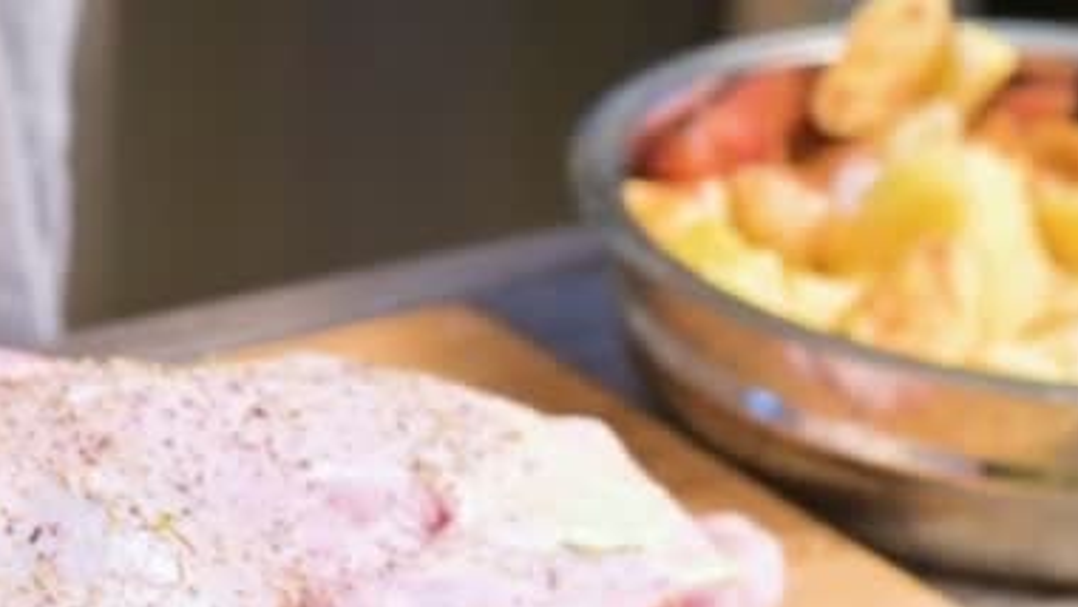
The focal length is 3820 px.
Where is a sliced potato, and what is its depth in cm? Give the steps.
Position in the image: (954, 214)
Endpoints: (866, 199), (1048, 259)
Apparent size = √((1048 - 866)² + (259 - 199)²) = 192 px
Physical size ≈ 5.0 cm
Distance = focal length × physical size / apparent size = 3820 × 5.0 / 192 = 99.5 cm
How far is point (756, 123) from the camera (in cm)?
106.5
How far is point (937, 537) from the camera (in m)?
0.99
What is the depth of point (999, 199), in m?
1.01
